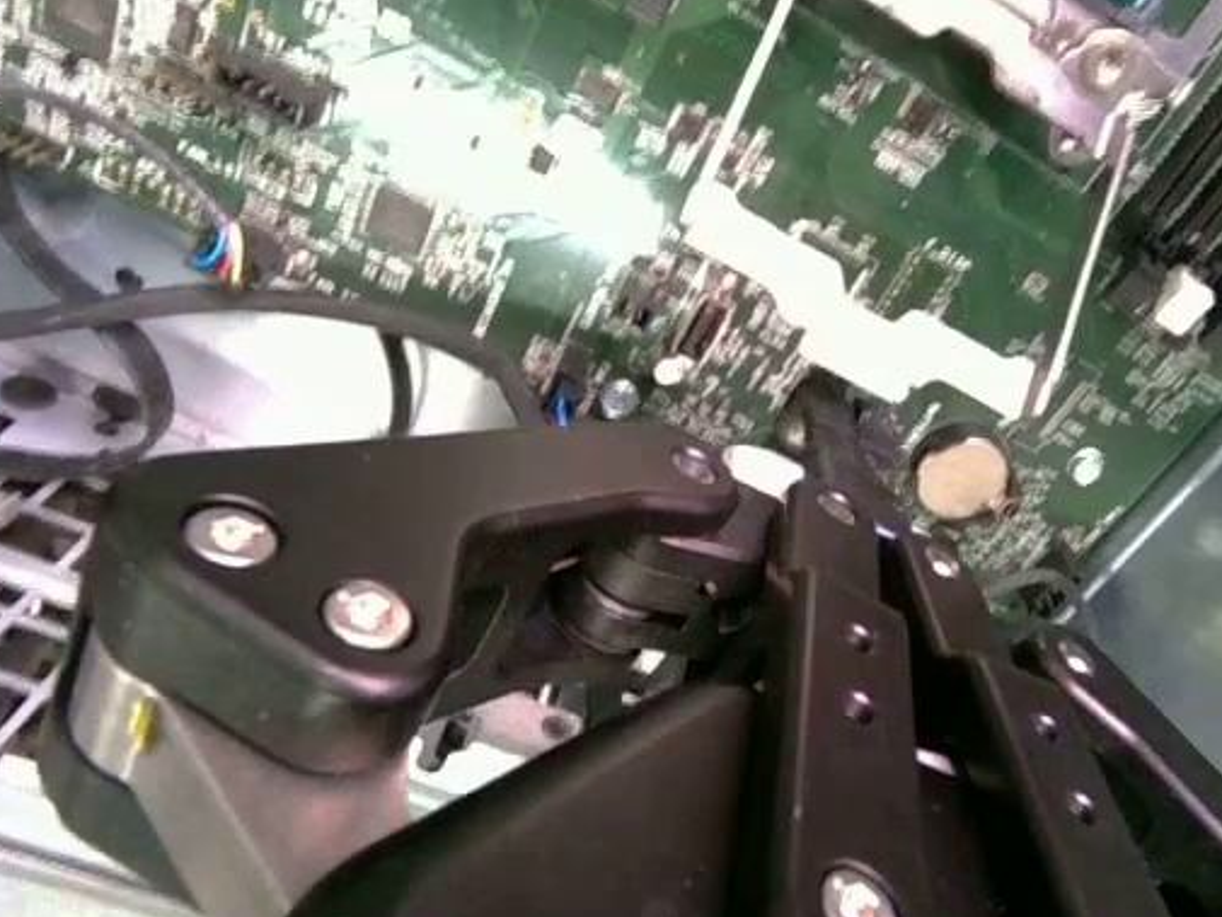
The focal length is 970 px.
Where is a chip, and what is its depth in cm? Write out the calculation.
Location: (400, 221)
Edge pixels: (369, 206), (427, 235)
Apparent span = sqrt((427 - 369)^2 + (235 - 206)^2) = 65 px
True span: about 1.2 cm
Distance = focal length * true span / apparent span = 970 * 1.2 / 65 = 17.9 cm
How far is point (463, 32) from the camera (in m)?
0.161
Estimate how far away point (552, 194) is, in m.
0.176
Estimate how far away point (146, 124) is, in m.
0.169
